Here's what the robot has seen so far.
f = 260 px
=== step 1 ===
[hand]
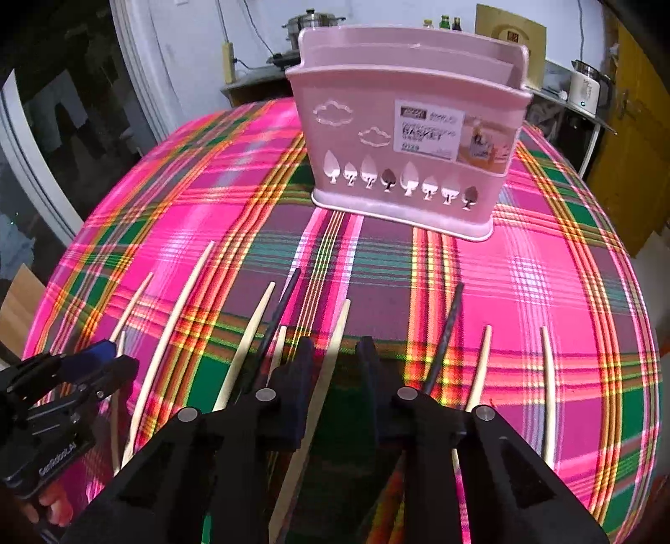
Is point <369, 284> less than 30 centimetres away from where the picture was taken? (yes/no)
yes
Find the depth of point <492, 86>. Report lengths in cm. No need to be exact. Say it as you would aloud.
eight centimetres
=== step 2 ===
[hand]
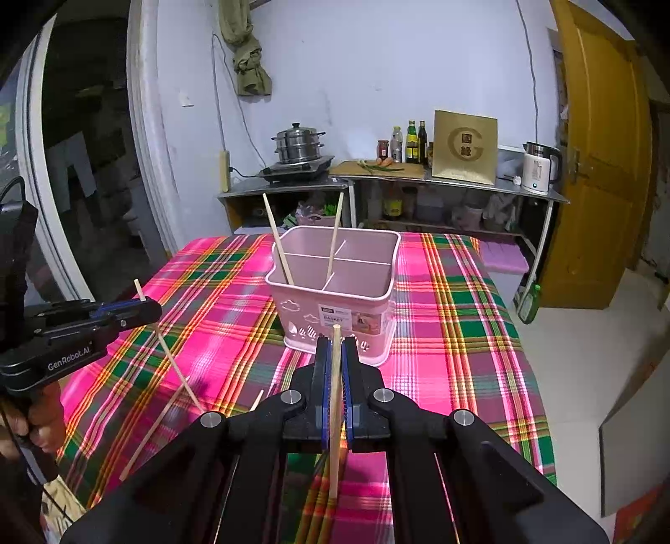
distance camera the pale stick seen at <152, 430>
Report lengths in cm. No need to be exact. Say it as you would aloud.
twenty-three centimetres
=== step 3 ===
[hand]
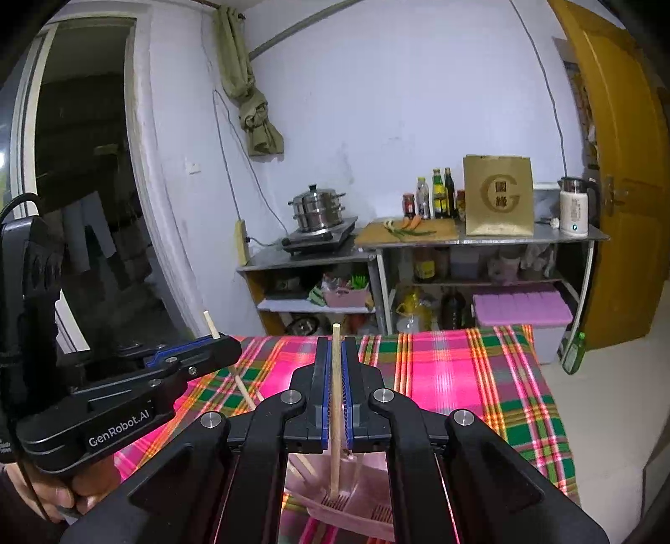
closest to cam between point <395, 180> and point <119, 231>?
point <395, 180>
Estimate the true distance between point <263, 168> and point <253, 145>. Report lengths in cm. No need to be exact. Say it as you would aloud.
eighteen centimetres
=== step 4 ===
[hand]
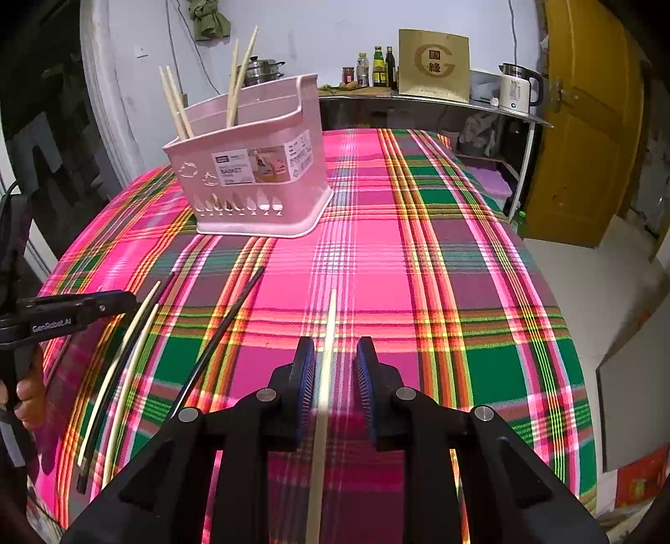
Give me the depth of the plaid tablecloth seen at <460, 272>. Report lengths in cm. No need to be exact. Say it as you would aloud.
eighteen centimetres
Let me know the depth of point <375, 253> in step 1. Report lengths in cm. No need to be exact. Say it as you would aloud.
sixteen centimetres
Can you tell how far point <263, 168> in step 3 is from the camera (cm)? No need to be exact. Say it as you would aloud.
one hundred forty-eight centimetres
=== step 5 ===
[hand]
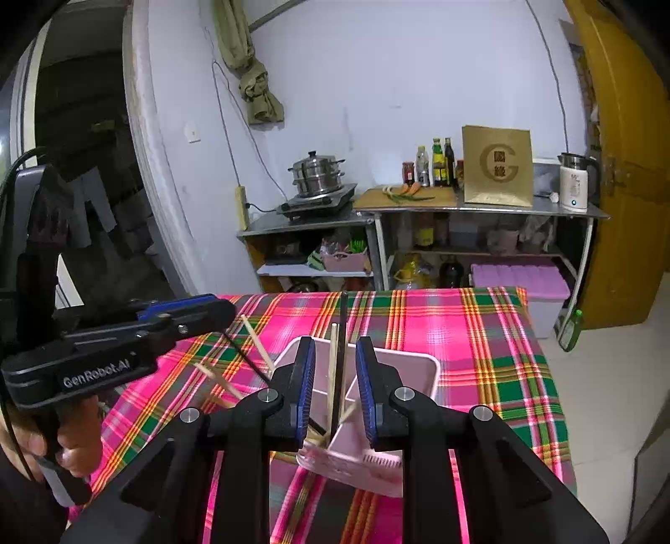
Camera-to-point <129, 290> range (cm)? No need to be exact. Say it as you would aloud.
two hundred fifty centimetres
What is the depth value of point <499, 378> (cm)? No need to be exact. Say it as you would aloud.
twenty-nine centimetres
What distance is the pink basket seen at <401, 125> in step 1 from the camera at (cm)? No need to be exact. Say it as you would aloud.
twelve centimetres
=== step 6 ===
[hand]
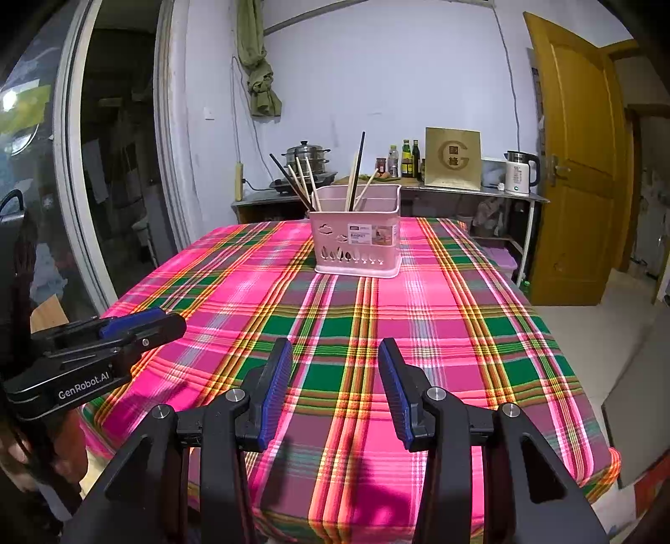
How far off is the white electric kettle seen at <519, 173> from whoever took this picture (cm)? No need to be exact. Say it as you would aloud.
ninety-seven centimetres
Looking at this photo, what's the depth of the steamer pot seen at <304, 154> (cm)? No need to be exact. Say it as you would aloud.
one hundred thirty-eight centimetres
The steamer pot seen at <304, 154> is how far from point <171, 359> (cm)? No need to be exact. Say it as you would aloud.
one hundred thirty-nine centimetres
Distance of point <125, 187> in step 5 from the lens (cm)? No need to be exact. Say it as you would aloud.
two hundred two centimetres
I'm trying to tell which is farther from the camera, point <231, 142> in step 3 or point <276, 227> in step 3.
point <276, 227> in step 3
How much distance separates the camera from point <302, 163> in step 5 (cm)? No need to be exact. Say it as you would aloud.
one hundred fifteen centimetres
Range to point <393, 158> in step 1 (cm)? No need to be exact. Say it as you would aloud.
fourteen centimetres
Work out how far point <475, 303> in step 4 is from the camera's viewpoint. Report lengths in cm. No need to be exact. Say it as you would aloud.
sixteen centimetres
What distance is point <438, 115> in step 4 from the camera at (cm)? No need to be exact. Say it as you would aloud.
one hundred seven centimetres
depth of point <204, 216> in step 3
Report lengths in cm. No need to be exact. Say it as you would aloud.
one hundred ten centimetres
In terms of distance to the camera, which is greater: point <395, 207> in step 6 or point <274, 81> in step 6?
point <274, 81> in step 6
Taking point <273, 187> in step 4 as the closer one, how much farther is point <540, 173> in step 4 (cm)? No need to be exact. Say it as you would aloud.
seventy centimetres
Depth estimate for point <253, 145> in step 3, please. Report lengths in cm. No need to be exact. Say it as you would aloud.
one hundred thirty-four centimetres
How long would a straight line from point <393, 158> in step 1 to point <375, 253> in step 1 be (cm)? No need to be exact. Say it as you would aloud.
six centimetres
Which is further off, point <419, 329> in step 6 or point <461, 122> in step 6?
point <461, 122> in step 6
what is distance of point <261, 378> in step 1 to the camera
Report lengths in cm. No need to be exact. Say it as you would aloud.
twelve centimetres
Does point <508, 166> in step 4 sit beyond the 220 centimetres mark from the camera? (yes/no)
no
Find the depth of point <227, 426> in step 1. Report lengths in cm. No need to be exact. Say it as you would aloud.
six centimetres
